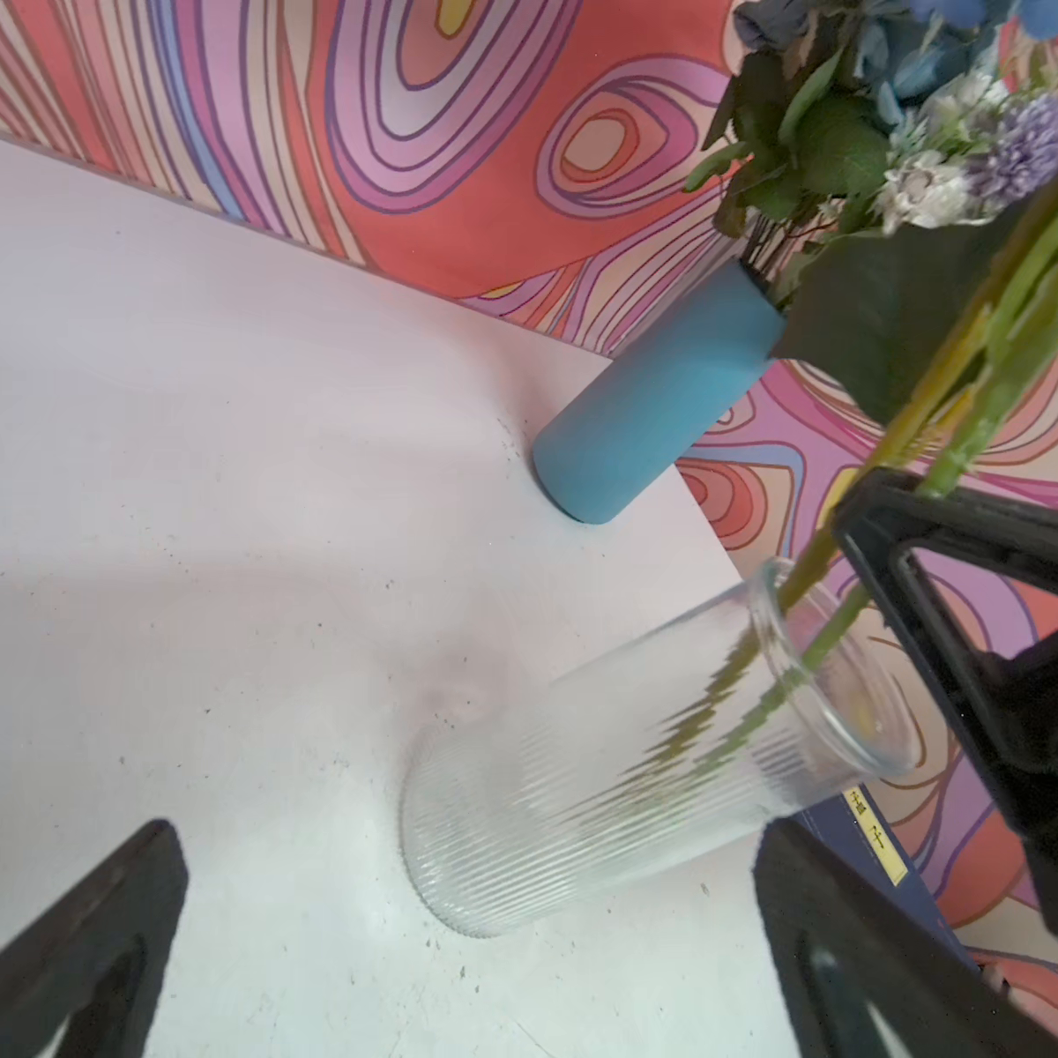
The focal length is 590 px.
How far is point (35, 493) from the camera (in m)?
0.26
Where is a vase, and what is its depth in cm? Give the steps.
Position in the image: (696, 358)
Opposite edges: (619, 354), (700, 436)
Size in the image = sqrt((700 - 619)**2 + (436 - 354)**2) = 115 px
Actual size ~ 8.6 cm
Depth = focal length * actual size / size in the image = 590 * 8.6 / 115 = 44.1 cm
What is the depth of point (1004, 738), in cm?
13.6
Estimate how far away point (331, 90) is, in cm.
45.0
